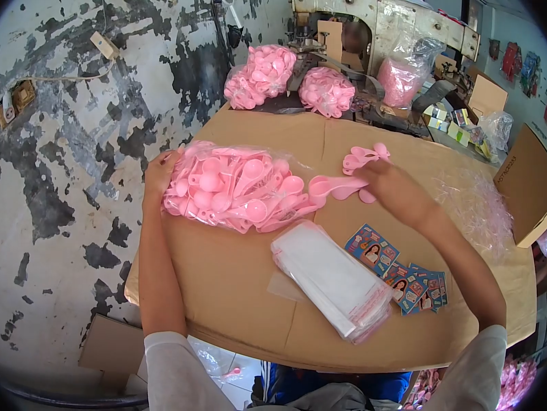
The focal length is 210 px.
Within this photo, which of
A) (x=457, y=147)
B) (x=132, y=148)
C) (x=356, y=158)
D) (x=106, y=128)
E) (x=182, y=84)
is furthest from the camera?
(x=182, y=84)

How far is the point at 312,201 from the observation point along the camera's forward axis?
397 mm

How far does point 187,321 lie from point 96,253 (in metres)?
0.696

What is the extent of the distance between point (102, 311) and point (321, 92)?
1.260 metres

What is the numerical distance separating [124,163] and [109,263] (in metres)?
0.462

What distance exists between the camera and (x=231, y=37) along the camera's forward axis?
1129 millimetres

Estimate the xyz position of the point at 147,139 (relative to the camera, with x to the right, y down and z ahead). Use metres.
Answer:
(-0.599, -0.313, 0.833)

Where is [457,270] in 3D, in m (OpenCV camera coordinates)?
(0.279, 0.099, 0.214)

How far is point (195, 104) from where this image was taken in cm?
108.8

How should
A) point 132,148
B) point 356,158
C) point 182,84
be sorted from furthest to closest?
point 182,84 > point 132,148 > point 356,158

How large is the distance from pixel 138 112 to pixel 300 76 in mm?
705

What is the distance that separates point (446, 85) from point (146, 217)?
38.37 inches

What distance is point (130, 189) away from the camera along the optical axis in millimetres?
799

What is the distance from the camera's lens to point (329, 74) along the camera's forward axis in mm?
617

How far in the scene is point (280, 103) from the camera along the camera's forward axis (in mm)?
636

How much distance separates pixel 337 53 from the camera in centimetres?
66.3

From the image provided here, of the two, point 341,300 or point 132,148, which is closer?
point 341,300

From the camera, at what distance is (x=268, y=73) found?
0.550 m

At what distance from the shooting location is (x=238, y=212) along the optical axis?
1.100 ft

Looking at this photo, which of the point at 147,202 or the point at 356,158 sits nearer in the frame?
the point at 147,202

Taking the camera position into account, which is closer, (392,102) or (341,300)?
(341,300)

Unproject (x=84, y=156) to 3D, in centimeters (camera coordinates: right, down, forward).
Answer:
(-70.1, -18.1, 52.6)

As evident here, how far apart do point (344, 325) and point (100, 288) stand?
3.266ft
